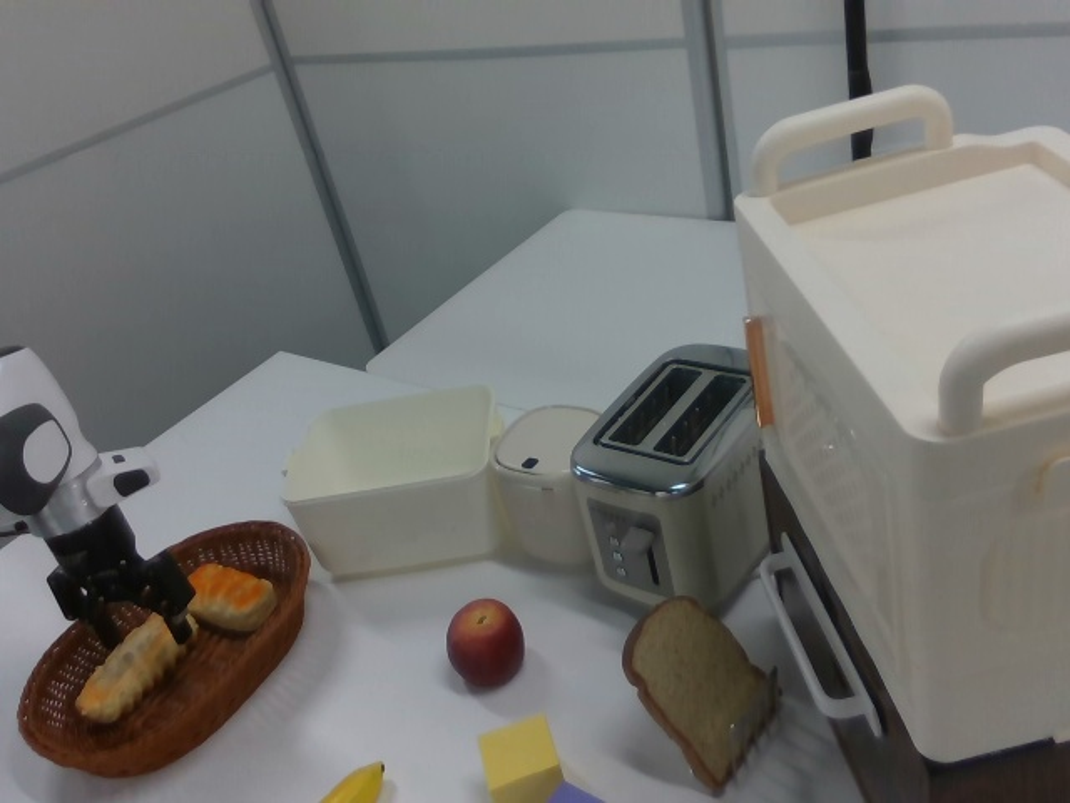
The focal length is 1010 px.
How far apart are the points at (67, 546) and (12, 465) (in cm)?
15.8
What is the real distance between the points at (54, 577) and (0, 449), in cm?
25.0
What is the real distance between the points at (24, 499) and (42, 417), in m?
0.079
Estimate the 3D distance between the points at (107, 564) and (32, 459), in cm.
17.3
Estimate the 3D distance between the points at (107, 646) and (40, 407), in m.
0.307
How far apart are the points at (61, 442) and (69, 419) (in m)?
0.054
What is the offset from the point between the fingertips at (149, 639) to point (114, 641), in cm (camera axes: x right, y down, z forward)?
-4.2, 0.4, 1.1
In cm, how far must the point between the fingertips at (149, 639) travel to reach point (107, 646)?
4.7
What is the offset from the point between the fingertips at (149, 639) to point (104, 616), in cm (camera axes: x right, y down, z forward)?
-4.9, -2.5, 0.2
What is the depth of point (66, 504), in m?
0.967
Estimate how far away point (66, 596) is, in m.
1.064
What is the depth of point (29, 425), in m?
0.886
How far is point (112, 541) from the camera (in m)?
1.009
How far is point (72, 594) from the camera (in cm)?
107.4
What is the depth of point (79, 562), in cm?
99.8
